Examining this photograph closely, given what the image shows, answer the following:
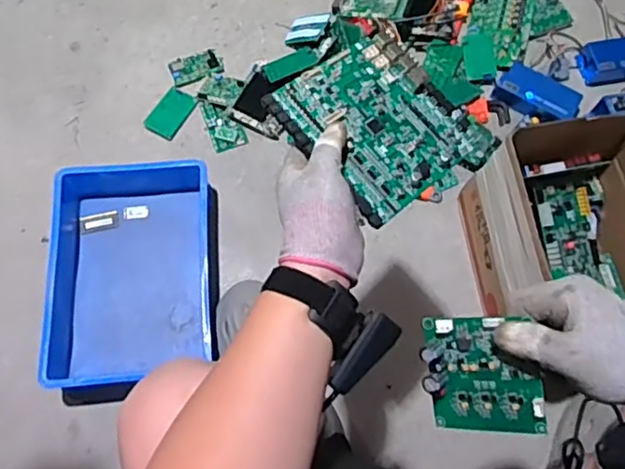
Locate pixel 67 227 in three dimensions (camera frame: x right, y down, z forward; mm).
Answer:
(-410, -13, 1028)

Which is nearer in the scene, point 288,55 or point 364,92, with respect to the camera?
point 364,92

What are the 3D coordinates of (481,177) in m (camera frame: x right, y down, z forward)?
(0.277, -0.094, 0.996)

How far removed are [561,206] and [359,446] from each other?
496 mm

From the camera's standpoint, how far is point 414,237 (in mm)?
1079

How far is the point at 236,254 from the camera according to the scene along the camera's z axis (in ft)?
3.544

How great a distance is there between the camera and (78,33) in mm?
1218

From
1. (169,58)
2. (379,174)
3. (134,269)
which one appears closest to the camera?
(379,174)

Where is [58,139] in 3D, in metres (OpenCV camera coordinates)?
(-0.480, -0.180, 1.143)

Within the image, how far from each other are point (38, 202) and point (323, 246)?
0.817 metres

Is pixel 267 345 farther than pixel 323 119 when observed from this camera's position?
No

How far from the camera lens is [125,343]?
1.000 m

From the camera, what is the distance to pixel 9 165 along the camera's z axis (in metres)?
1.130

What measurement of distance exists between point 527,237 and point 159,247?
609mm

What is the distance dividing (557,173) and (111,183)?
73.4 cm

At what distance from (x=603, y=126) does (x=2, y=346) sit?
1.014m

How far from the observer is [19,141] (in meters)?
1.142

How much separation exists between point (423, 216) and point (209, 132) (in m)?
0.427

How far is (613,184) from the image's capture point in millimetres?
1002

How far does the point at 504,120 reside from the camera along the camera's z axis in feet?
3.867

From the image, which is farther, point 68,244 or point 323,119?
point 68,244

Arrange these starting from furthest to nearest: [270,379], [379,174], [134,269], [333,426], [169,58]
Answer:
[169,58] > [134,269] > [333,426] > [379,174] > [270,379]

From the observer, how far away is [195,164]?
1026mm
